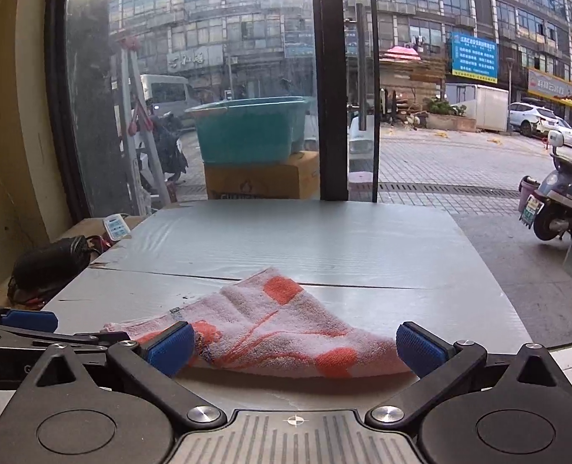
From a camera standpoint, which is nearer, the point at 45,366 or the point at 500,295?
the point at 45,366

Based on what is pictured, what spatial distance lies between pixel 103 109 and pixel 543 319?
7.042ft

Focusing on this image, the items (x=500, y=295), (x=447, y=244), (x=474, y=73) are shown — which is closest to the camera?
(x=500, y=295)

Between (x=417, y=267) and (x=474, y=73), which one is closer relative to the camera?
(x=417, y=267)

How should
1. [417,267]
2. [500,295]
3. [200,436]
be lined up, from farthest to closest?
[417,267] > [500,295] > [200,436]

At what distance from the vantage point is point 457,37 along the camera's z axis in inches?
168.32

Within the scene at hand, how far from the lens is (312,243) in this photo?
507 mm

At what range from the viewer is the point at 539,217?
5.936 ft

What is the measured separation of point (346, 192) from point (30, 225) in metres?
0.89

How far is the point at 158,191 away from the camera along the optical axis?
0.84 m

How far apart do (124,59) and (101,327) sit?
27.07 inches

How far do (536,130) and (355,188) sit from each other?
612.4 cm

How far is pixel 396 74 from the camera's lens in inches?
210.43

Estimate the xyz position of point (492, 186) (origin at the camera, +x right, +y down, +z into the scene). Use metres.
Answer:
(2.562, -0.599, 3.266)

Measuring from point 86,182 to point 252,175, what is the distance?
1.705ft

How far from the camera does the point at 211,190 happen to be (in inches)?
36.03

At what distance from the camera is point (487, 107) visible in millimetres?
4889

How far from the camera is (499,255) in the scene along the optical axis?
6.209ft

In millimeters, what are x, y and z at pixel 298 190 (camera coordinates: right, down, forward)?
(33, -109, 822)

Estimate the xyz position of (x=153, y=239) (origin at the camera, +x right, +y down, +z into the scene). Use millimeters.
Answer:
(-249, 13, 555)

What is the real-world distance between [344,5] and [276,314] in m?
0.61

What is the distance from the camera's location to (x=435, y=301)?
1.142 feet

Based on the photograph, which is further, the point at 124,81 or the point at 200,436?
the point at 124,81
